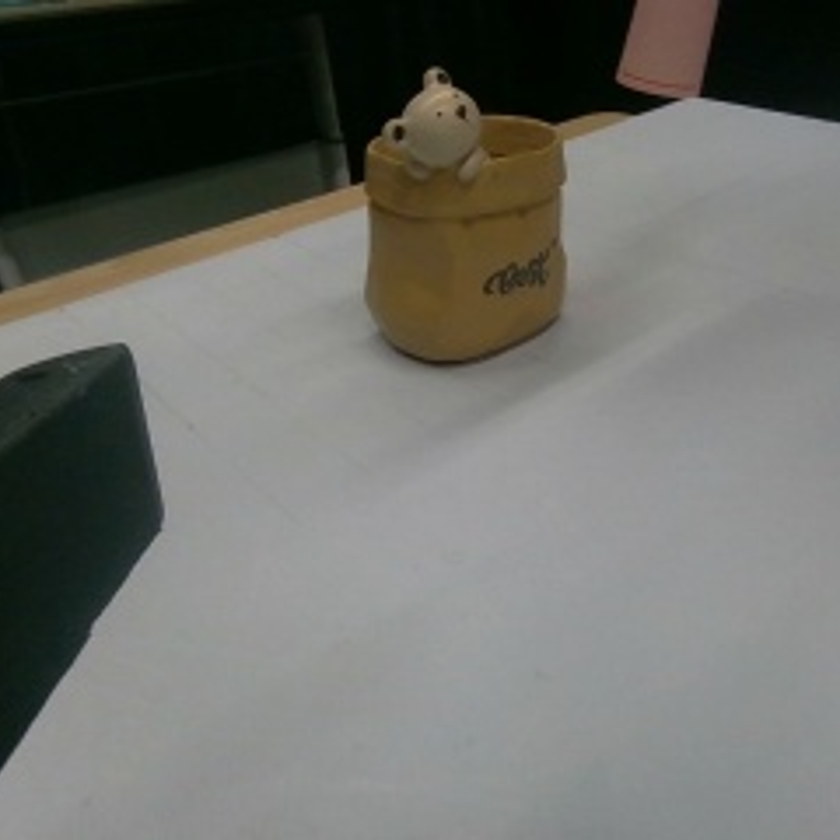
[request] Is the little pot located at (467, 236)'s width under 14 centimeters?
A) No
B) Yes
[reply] B) Yes
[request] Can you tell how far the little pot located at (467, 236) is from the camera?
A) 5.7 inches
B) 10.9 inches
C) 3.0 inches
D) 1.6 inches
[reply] B) 10.9 inches
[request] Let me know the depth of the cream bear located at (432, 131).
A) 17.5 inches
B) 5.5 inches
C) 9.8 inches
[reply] C) 9.8 inches
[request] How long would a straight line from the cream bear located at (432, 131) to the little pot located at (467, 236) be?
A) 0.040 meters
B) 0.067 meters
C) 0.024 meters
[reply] A) 0.040 meters
